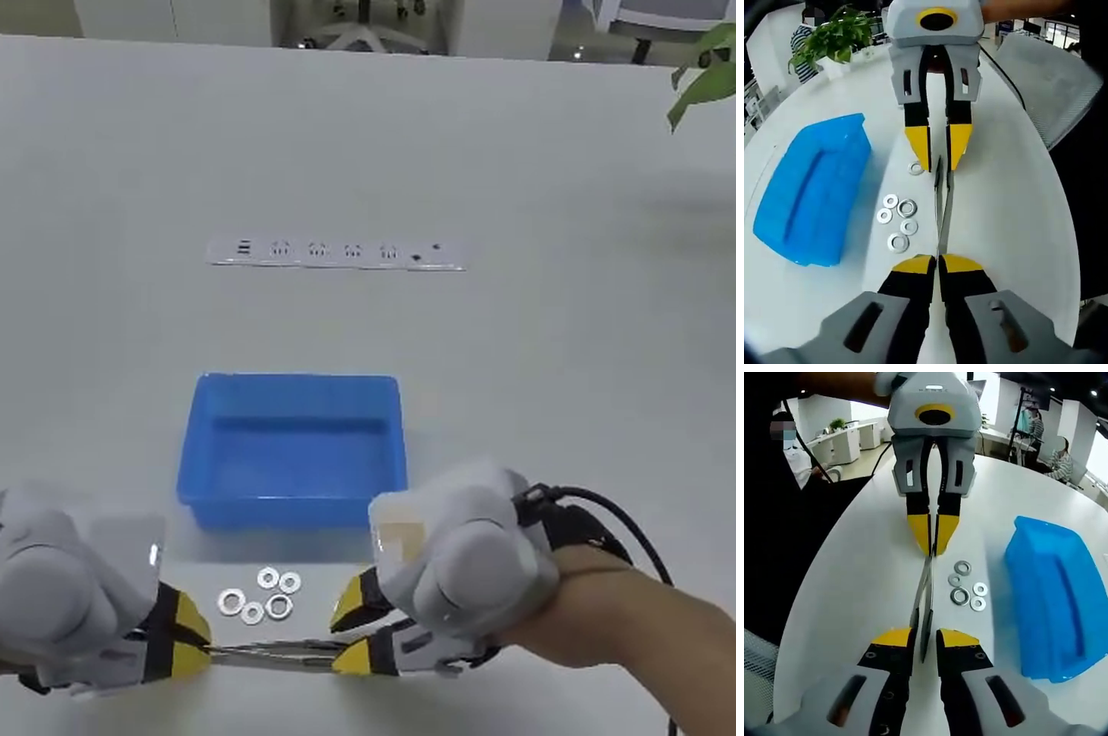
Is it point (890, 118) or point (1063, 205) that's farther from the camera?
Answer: point (890, 118)
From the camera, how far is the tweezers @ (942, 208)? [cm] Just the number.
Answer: 14.8
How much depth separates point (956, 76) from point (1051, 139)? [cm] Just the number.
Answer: 6.2
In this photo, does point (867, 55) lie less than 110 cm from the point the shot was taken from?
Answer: yes
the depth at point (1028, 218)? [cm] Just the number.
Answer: 13.0
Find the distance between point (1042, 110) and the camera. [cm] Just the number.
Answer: 20.4
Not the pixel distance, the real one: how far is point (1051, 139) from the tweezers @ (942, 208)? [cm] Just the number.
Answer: 19.7
